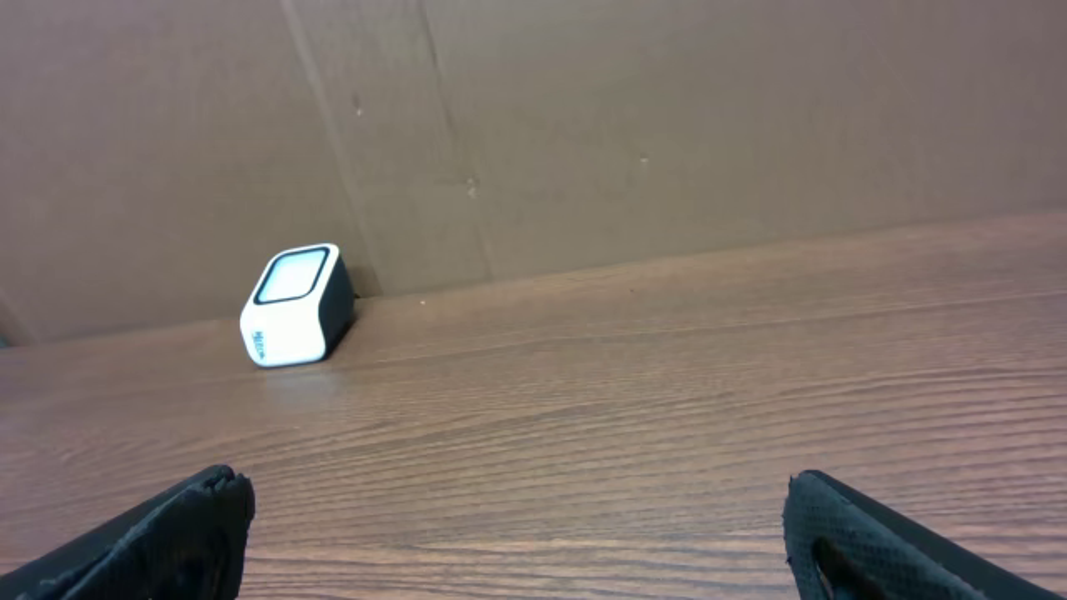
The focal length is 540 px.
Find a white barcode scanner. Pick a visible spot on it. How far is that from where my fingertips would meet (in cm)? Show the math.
Where the fingertips would meet: at (527, 496), depth ≈ 9.5 cm
White barcode scanner: at (297, 315), depth ≈ 54.3 cm
Forward = object depth − fingertip depth = 54.3 − 9.5 = 44.8 cm
Right of the fingertips ≈ -23.2 cm
Down from the fingertips ≈ -1.7 cm
Straight-line distance = √(forward² + right² + down²) = √(44.8² + (-23.2)² + (-1.7)²) = 50.5 cm
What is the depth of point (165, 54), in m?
0.596
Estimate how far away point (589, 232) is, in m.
0.617
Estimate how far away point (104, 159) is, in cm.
66.9
